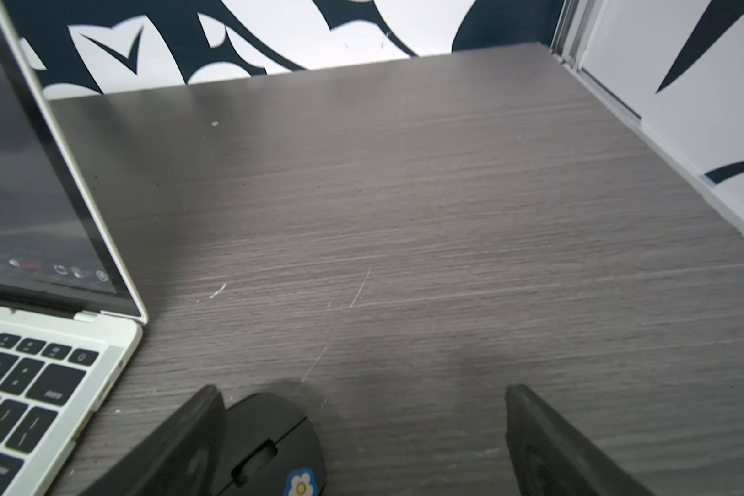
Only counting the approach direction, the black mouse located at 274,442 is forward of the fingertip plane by 20 mm.
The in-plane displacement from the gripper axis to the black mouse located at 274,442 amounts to 43 mm left and 56 mm down.
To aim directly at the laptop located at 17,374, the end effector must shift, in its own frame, down.
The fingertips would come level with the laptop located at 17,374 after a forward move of 51 mm.
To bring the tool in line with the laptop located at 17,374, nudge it left.
